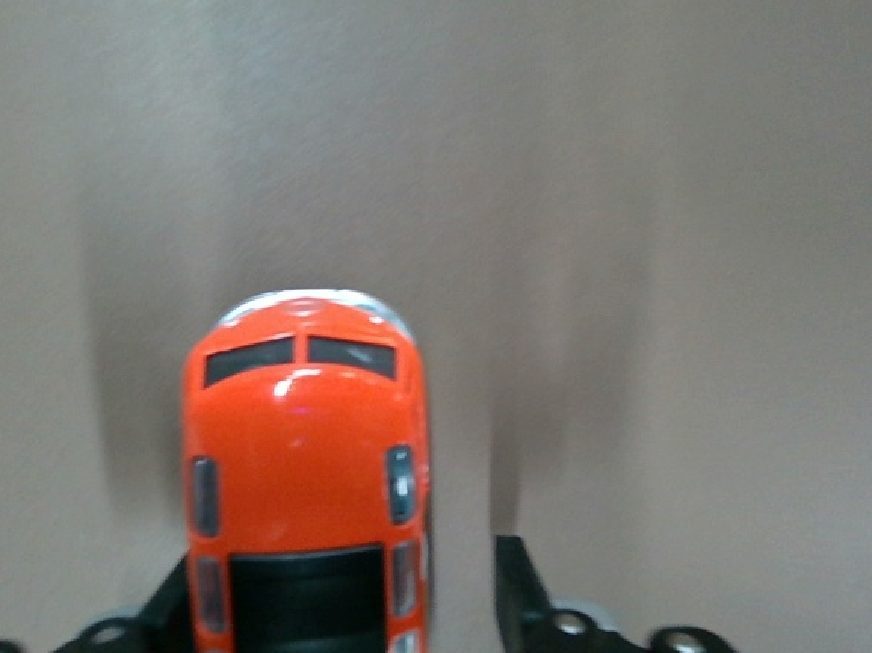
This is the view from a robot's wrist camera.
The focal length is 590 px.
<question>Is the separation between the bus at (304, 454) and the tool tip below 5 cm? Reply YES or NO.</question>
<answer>NO.</answer>
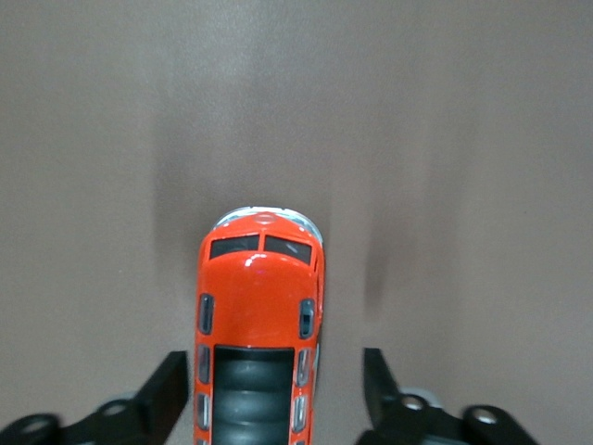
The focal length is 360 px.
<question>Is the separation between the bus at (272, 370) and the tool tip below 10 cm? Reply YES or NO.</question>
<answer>YES.</answer>
